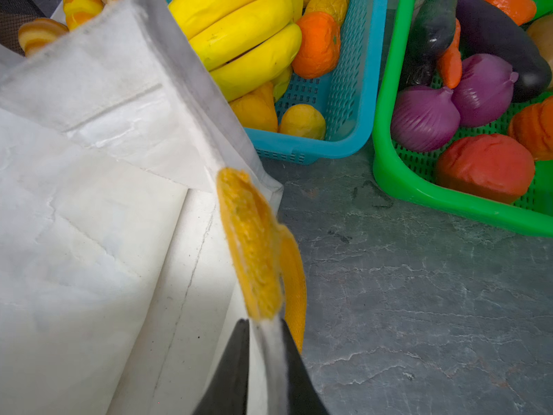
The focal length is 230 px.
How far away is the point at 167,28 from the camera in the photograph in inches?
2.93

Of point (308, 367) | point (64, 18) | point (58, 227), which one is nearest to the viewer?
point (58, 227)

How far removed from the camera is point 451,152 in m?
0.26

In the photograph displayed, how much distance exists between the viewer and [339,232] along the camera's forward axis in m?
0.29

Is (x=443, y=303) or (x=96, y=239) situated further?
(x=443, y=303)

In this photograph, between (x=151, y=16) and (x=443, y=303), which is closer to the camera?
(x=151, y=16)

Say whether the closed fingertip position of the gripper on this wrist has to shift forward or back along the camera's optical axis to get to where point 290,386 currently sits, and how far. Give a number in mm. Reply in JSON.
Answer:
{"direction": "back", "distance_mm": 32}

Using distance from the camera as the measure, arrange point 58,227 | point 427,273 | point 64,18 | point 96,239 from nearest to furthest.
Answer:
point 58,227 → point 96,239 → point 427,273 → point 64,18

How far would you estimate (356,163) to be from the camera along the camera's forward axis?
307mm

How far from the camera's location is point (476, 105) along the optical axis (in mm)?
269

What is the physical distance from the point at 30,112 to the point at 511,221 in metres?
0.31

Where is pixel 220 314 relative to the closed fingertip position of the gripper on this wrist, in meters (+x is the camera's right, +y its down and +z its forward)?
(-0.054, 0.062, 0.160)

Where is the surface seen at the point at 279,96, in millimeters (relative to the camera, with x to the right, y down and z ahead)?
(2, -129, 285)

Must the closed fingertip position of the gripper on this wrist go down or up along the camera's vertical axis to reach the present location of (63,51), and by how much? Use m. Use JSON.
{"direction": "up", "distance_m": 0.099}

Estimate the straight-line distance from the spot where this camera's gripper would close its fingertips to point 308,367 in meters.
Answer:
0.20

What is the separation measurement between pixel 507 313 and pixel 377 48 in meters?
0.29

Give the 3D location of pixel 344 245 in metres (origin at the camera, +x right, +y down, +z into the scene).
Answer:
(0.079, 0.041, 0.283)

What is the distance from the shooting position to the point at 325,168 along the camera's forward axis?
1.002 ft

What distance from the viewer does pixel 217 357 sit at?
0.24 m

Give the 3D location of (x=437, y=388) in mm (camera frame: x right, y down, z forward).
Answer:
(159, 169, 251)

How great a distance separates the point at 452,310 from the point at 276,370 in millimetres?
280

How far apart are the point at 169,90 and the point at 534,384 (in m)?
0.40

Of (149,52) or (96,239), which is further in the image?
(96,239)

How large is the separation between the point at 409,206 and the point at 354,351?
0.17 meters

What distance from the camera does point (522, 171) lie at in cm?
23.5

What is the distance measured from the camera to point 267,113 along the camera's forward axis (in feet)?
0.83

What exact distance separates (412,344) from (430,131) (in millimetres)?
210
